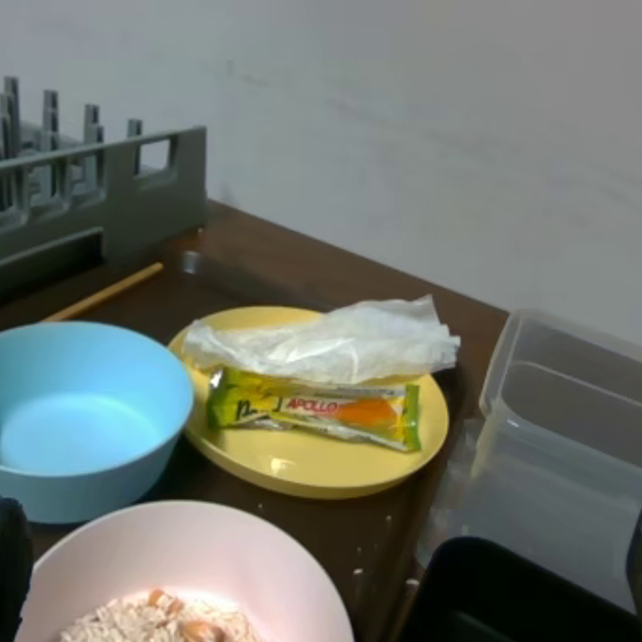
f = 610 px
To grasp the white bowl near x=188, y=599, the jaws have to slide left.
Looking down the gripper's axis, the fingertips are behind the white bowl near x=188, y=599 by 11 cm.
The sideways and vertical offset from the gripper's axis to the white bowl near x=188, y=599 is 6 cm to the left and 13 cm down.
